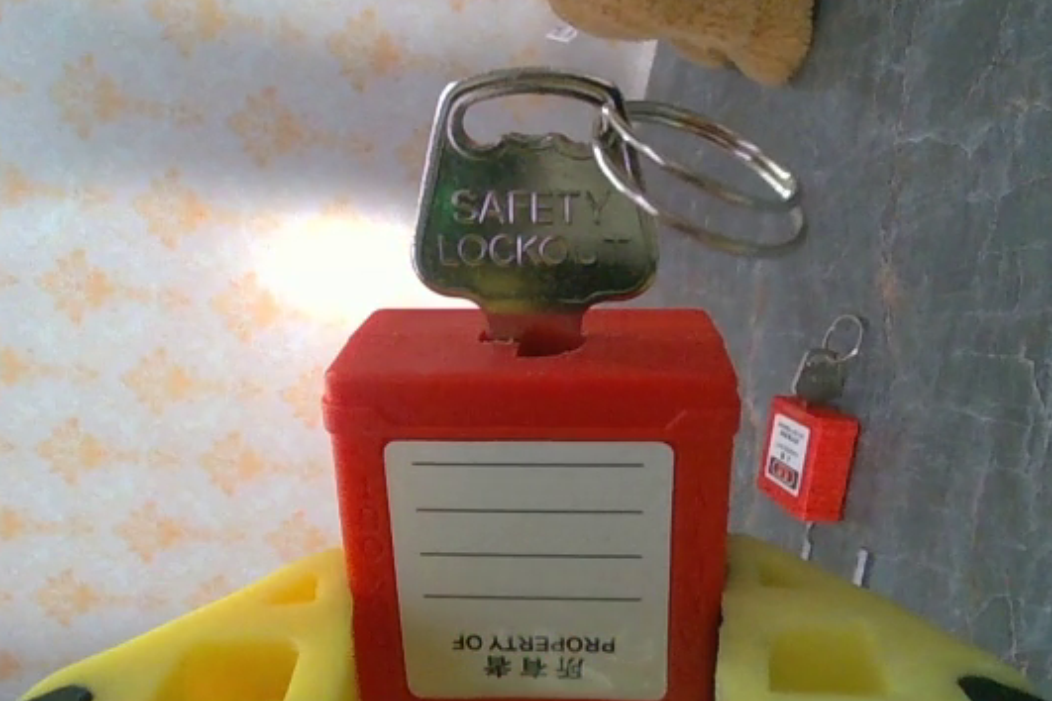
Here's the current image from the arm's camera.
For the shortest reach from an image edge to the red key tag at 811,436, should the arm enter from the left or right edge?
Right.

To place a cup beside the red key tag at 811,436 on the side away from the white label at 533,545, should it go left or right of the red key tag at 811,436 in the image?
Right.

